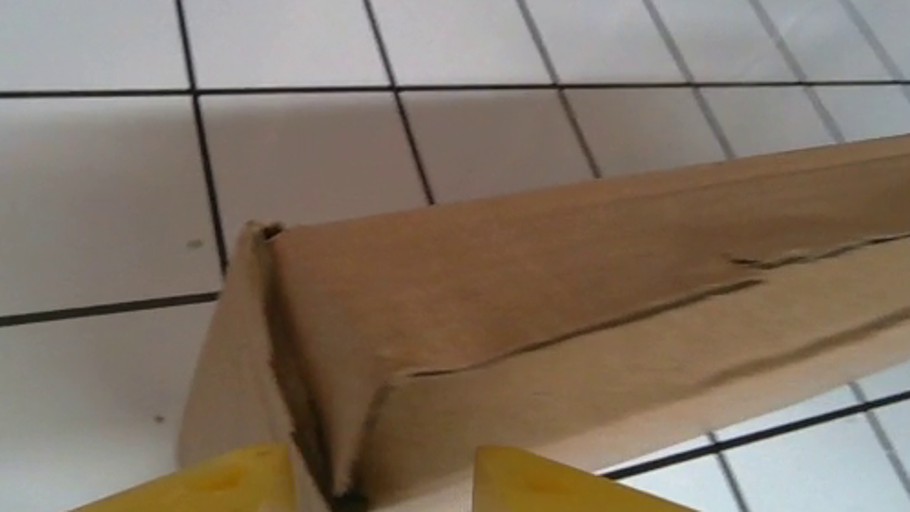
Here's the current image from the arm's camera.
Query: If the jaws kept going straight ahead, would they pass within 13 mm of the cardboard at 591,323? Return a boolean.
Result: False
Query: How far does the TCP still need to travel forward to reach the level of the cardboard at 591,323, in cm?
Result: Around 1.3 cm.
